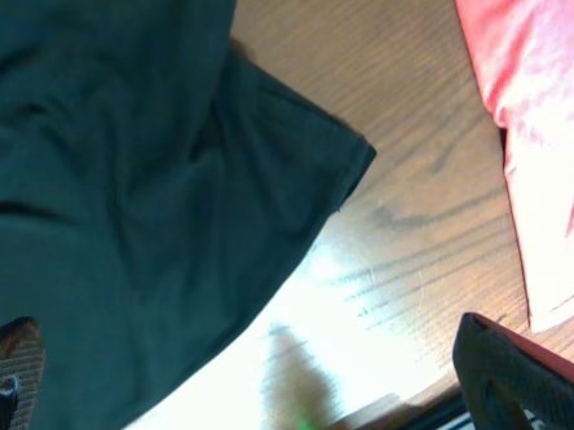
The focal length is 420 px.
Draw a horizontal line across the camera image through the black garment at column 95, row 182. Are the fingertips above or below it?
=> The fingertips appear below the black garment at column 95, row 182 in the camera image.
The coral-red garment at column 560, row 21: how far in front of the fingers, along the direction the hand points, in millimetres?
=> Close to 227 millimetres.
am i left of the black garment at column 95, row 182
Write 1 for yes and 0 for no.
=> 0
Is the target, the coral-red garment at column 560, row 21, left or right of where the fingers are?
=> Going by the photo, right.
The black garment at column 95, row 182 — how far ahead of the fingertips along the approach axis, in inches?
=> About 6.8 inches along the axis.
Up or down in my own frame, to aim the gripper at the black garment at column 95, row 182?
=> Move the gripper down.
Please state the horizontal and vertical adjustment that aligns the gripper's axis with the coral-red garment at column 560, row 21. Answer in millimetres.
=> You'd move 207 millimetres right and 62 millimetres up.
